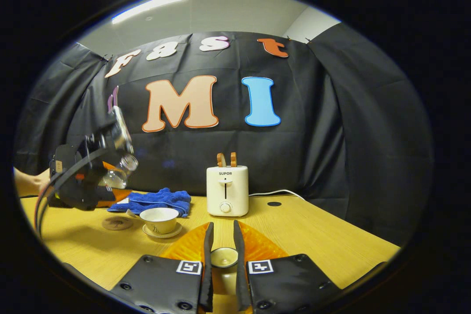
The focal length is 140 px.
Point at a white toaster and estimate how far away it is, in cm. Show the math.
Position in the image: (227, 179)
Edge pixels: (206, 191), (248, 191)
Span in pixels = 248 - 206 = 42 px
True span ≈ 12.4 cm
Distance = focal length × true span / span in pixels = 140 × 12.4 / 42 = 41.3 cm
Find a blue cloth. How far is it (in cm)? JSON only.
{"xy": [168, 199], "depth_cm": 41.1}
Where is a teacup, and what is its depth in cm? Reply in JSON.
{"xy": [159, 217], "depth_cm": 28.1}
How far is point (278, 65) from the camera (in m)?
0.583
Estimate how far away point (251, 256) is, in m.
0.071
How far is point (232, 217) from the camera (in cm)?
40.4
